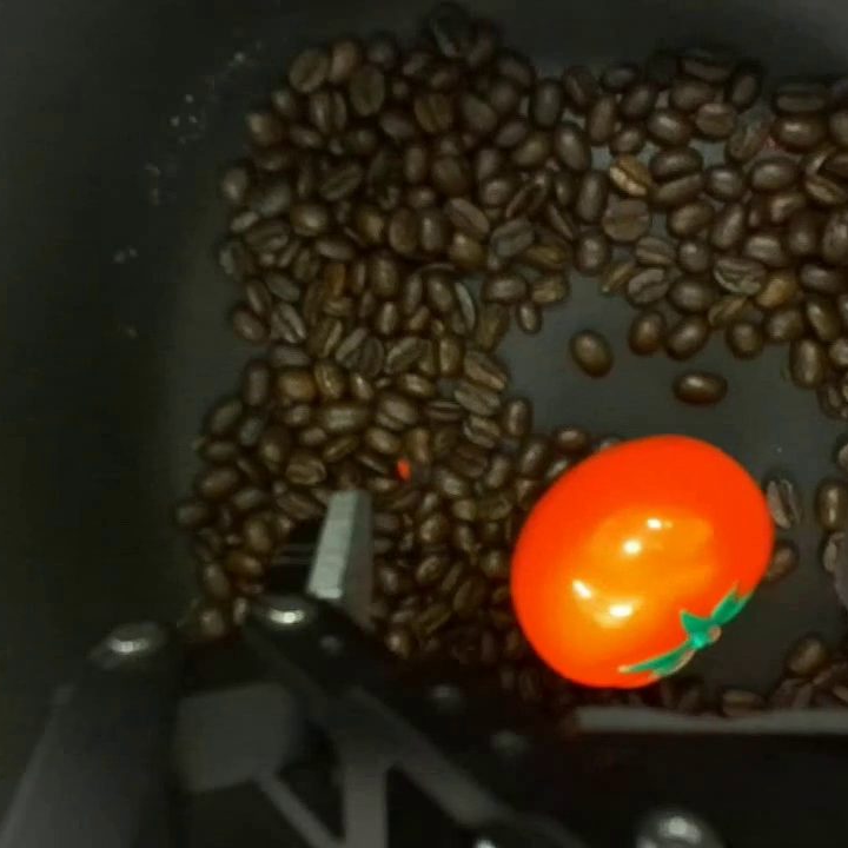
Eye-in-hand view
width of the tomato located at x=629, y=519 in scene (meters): 0.059
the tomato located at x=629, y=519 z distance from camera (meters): 0.175
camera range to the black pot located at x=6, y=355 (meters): 0.168
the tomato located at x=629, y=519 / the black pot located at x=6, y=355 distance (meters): 0.127
